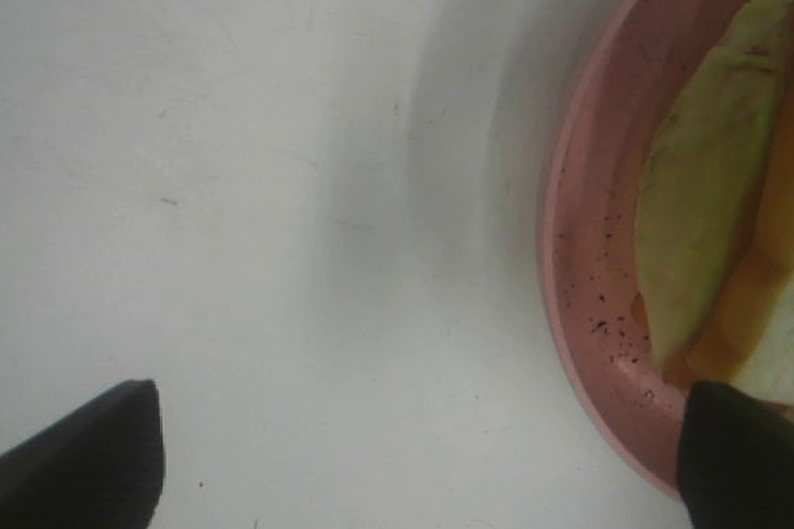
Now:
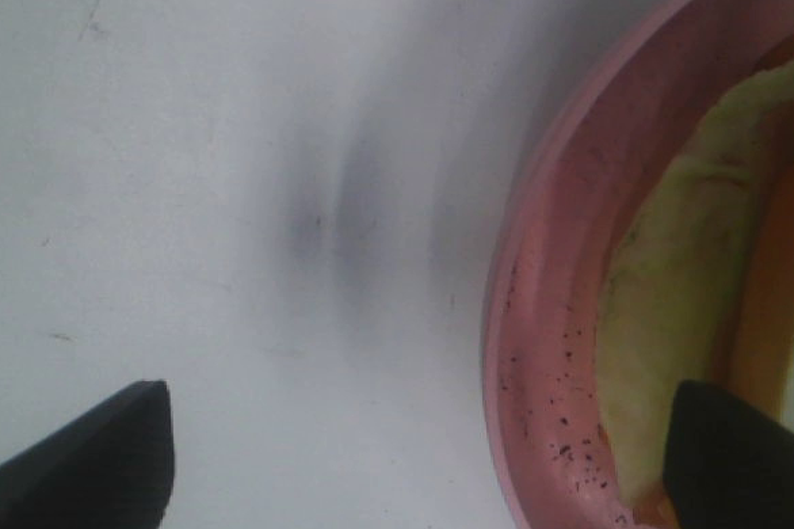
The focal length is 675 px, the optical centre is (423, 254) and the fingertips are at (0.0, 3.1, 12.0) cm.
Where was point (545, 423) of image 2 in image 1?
[585, 298]
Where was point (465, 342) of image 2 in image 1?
[518, 224]
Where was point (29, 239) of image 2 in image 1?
[149, 111]
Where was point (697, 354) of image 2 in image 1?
[724, 223]
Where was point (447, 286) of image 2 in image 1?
[504, 174]
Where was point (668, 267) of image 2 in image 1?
[702, 146]
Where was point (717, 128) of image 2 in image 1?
[748, 22]
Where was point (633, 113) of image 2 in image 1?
[675, 13]
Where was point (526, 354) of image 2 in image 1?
[571, 233]
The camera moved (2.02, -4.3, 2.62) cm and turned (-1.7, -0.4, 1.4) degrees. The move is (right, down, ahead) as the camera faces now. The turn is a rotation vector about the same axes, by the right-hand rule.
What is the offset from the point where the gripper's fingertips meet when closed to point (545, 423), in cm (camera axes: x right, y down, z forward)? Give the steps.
Match in image 1: (585, 298)
Lens distortion: small
Without the rotation = (585, 298) rotated by (1.7, 0.4, -1.4) degrees = (591, 274)
Disparity in y = 274 - 423 = -149 px
Pixels from centre = 274 - 254 = 20 px
Depth = (focal length * move down - pixels from centre * move ahead) / disparity = (675 * (-4.3) - 20 * 2.62) / (-149) = (-2902.5 - 52.4) / (-149) = -2954.9 / (-149) = 19.8 cm
Right of the camera = (x - centre x) * depth / focal length = (545 - 423) * 19.8 / 675 = 3.6 cm
Down from the camera = (y - centre y) * depth / focal length = (423 - 254) * 19.8 / 675 = 5.0 cm
Offset = (right, down, depth) - fingertips = (3.6, 5.0, 19.8) - (0.0, 3.1, 12.0) = (3.6, 1.9, 7.8) cm
Between the fingers? no
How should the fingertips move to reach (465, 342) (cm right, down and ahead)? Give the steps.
Match in image 1: (518, 224)
Lens distortion: small
Without the rotation = (518, 224) rotated by (1.7, 0.4, -1.4) degrees = (522, 201)
Disparity in y = 201 - 342 = -141 px
Pixels from centre = 201 - 254 = -53 px
Depth = (focal length * move down - pixels from centre * move ahead) / disparity = (675 * (-4.3) - (-53) * 2.62) / (-141) = (-2902.5 - (-138.86)) / (-141) = -2763.64 / (-141) = 19.6 cm
Right of the camera = (x - centre x) * depth / focal length = (465 - 423) * 19.6 / 675 = 1.2 cm
Down from the camera = (y - centre y) * depth / focal length = (342 - 254) * 19.6 / 675 = 2.6 cm
Offset = (right, down, depth) - fingertips = (1.2, 2.6, 19.6) - (0.0, 3.1, 12.0) = (1.2, -0.5, 7.6) cm
Between the fingers? no
